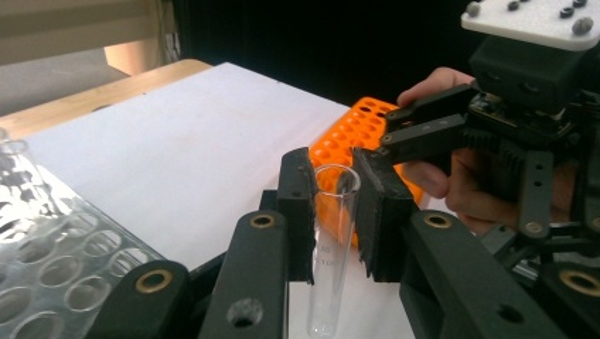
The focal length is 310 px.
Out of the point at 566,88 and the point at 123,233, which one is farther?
the point at 123,233

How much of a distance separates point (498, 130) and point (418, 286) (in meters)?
0.13

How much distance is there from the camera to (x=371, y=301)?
10.07 inches

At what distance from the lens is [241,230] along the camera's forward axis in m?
0.07

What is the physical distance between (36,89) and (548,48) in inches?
87.07

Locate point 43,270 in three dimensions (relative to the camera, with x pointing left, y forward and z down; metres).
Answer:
(0.138, 0.164, 0.055)

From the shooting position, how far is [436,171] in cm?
18.8

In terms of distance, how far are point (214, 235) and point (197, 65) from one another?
1.500 ft

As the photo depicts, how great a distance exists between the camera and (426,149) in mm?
182

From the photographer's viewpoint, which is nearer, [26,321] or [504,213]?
[26,321]

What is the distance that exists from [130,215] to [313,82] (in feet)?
3.41

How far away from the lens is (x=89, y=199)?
0.979ft

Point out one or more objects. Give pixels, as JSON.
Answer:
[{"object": "clear glass test tube", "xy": [329, 254]}]

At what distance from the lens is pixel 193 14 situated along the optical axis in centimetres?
130.9

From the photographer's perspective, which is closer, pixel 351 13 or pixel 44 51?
pixel 351 13

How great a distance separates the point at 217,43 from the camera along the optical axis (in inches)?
54.72

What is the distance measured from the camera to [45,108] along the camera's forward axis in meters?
0.44

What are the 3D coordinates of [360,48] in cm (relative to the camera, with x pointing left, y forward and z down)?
(-21.3, 105.1, -41.4)
